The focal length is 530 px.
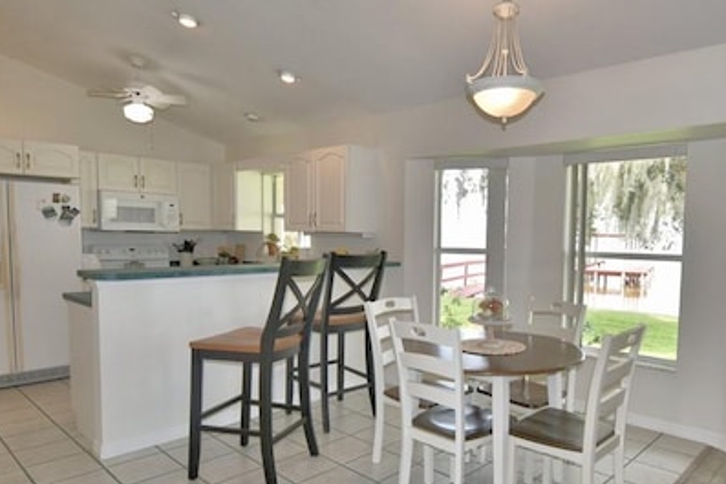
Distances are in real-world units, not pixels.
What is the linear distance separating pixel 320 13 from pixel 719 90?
2.38m

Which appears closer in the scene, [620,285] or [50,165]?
[620,285]

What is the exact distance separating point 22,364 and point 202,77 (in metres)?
2.87

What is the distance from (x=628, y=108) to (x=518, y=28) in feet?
2.70

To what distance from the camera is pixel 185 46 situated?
14.6ft

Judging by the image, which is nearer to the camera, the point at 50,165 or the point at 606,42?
the point at 606,42

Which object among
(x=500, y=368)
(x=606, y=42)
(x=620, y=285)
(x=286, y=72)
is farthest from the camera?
(x=286, y=72)

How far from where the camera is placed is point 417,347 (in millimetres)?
2598

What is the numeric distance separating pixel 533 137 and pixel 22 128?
15.9 ft

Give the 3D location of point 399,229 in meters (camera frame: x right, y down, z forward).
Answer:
(0.36, -0.11, 4.72)

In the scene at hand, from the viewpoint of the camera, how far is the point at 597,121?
3.22m

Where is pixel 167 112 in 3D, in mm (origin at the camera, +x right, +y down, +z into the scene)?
(-2058, -1394, 6300)

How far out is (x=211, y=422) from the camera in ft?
12.0

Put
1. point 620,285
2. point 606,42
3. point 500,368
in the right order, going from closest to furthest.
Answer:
point 500,368 < point 606,42 < point 620,285

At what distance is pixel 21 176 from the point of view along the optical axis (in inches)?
202

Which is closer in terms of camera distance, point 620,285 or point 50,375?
point 620,285

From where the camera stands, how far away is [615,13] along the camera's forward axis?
2694mm

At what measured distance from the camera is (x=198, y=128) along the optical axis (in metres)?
6.56

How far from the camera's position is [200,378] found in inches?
114

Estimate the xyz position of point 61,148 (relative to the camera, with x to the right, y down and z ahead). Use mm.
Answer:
(-2574, -795, 5199)

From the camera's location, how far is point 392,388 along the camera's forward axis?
2949mm

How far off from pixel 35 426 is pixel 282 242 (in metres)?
3.01

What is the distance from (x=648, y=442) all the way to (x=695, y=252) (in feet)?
4.19
